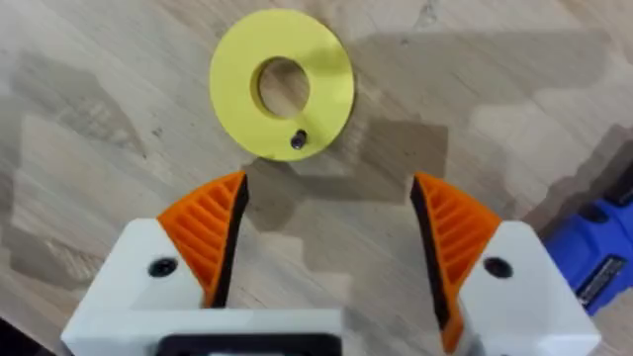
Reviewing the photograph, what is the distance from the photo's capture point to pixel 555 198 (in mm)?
235

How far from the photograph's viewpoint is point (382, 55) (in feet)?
0.742

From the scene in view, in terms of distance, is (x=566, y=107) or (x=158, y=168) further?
(x=158, y=168)

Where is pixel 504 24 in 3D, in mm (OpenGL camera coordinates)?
(109, 88, -213)

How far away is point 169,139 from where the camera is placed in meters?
0.258

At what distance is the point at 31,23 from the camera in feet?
0.814

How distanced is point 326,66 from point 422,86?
62mm

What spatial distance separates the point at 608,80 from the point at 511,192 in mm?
85

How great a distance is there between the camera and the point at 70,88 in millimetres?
257

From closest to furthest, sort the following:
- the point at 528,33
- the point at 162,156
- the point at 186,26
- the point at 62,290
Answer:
1. the point at 528,33
2. the point at 186,26
3. the point at 162,156
4. the point at 62,290

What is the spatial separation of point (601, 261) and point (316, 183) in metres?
0.171

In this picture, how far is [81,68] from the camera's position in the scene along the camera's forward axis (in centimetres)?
25.2

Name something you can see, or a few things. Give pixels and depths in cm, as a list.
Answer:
- yellow disc (232, 94): 22.8 cm

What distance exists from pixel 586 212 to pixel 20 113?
1.263ft

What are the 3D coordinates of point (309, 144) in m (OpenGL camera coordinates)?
(-0.007, 0.018, -0.230)

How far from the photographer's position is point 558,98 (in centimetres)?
22.0

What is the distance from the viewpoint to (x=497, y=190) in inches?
9.38

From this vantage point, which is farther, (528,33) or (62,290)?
(62,290)
